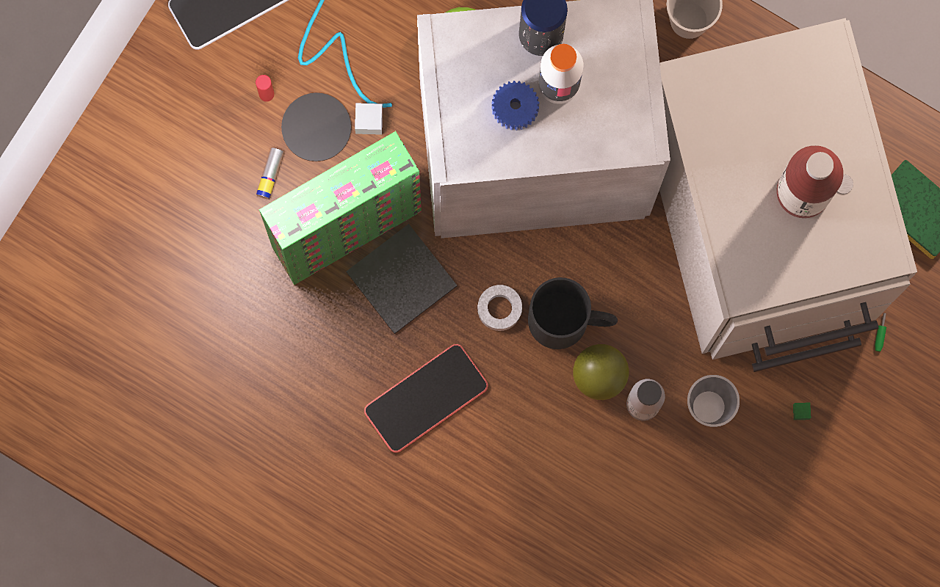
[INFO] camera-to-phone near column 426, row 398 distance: 4.07 m.
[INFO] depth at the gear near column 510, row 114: 3.72 m.
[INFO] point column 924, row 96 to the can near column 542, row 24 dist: 1.33 m.
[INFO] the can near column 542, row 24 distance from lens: 3.62 m.
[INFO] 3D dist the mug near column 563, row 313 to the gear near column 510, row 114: 0.45 m.
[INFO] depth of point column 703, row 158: 3.80 m.
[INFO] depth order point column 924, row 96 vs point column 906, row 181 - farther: Point column 924, row 96.
